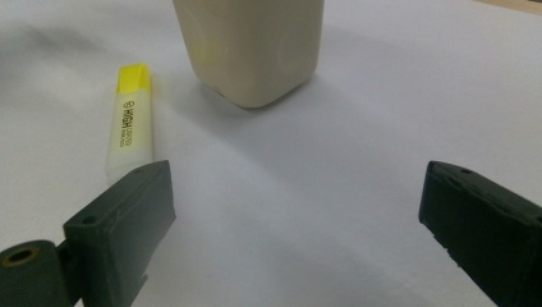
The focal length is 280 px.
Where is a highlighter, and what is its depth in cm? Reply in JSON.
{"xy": [132, 115], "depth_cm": 18.2}
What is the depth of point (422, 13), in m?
0.29
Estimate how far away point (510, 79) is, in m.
0.21
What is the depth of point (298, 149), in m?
0.17
